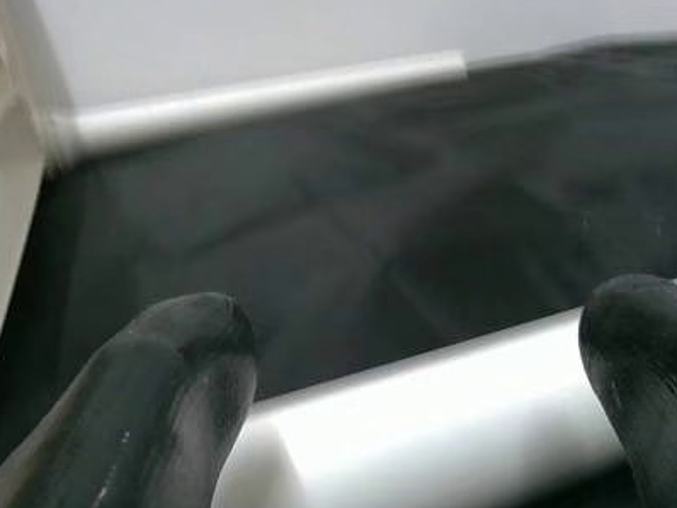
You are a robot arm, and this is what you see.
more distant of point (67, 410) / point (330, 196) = point (330, 196)
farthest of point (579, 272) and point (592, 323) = point (579, 272)
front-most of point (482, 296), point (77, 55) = point (482, 296)
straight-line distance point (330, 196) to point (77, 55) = 337 mm
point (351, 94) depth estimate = 684 mm
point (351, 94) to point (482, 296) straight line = 464 mm
